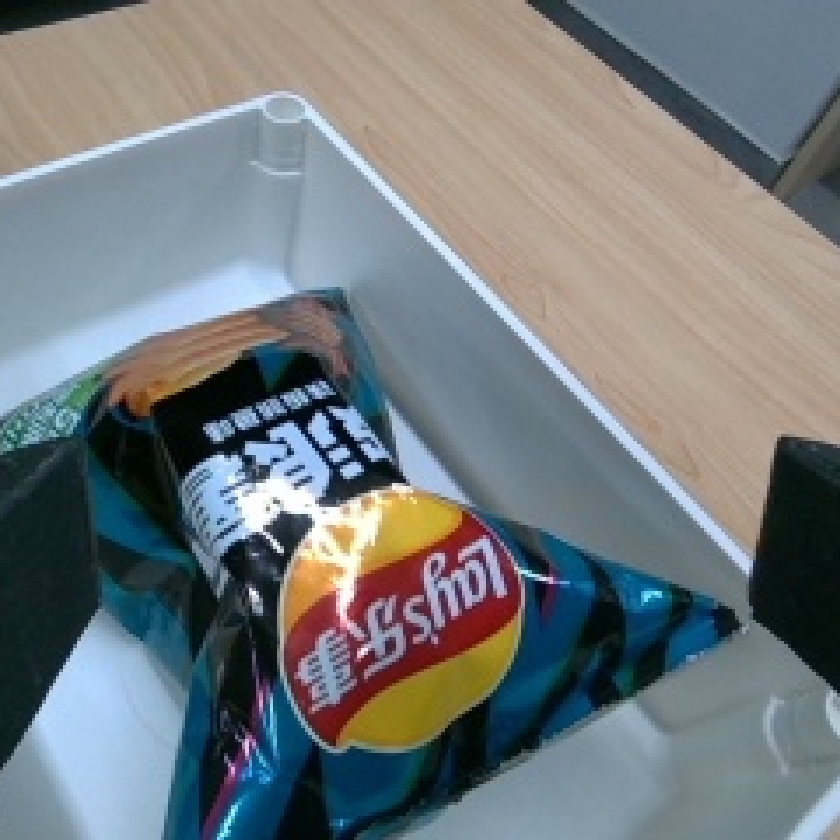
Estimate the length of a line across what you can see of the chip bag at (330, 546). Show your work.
Physical span ~ 14.4 cm
Edge pixels: (186, 329), (484, 778)
Apparent span = sqrt((484 - 186)**2 + (778 - 329)**2) = 539 px
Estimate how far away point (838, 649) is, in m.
0.082
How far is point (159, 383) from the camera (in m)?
0.197
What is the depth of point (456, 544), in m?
0.172
